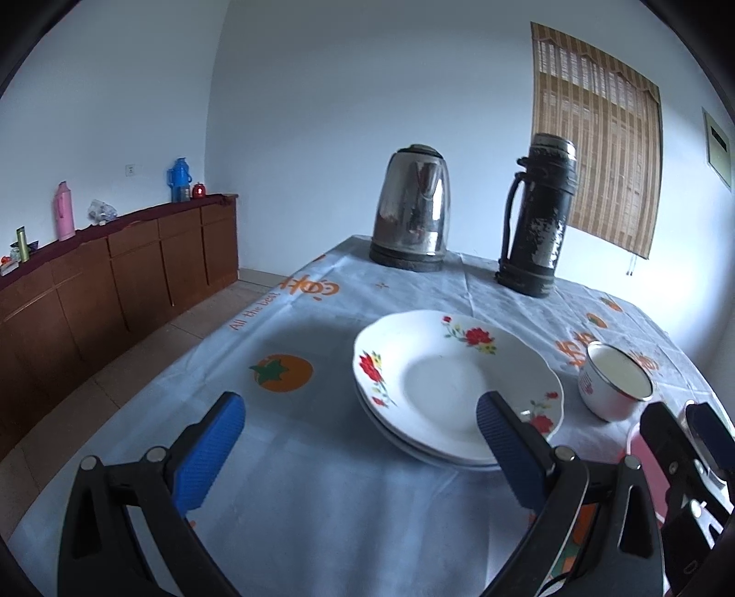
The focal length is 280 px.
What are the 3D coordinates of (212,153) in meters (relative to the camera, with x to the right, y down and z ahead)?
(-1.310, -1.434, 1.950)

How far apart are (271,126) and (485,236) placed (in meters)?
1.752

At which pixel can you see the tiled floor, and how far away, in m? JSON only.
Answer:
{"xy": [138, 358], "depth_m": 1.308}

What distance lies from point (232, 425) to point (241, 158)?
2.412 meters

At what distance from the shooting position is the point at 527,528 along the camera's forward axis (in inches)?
4.68

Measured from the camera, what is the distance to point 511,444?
7.7 cm

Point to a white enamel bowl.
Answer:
[613, 384]

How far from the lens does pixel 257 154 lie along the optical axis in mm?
1852

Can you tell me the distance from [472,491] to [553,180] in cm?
51.7

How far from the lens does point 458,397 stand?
0.702 feet

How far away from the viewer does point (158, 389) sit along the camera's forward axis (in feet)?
0.649

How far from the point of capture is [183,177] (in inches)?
68.82

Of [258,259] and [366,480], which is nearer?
[366,480]

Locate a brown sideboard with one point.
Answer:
(115, 276)

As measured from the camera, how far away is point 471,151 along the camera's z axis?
1432 millimetres

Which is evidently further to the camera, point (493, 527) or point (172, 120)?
point (172, 120)

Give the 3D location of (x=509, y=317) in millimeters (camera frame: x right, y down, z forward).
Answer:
(234, 4, 394)

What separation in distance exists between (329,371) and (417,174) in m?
0.394

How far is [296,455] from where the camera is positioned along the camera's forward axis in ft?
0.562

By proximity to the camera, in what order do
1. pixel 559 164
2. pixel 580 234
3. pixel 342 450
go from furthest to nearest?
pixel 580 234
pixel 559 164
pixel 342 450
